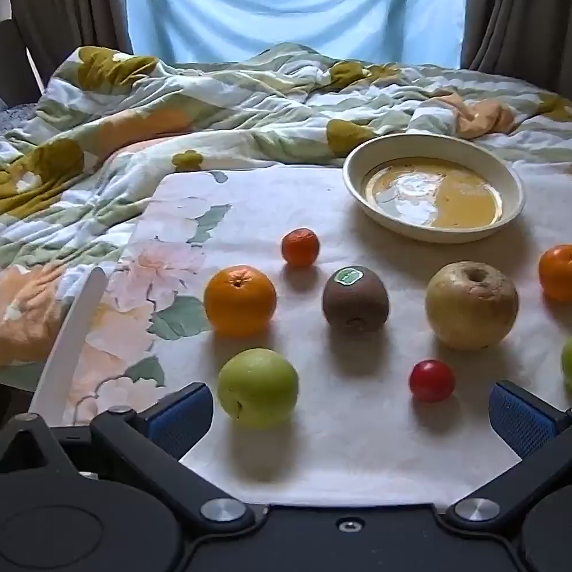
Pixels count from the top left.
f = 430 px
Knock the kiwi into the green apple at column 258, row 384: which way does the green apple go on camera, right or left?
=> Left
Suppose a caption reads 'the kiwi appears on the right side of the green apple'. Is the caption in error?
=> No
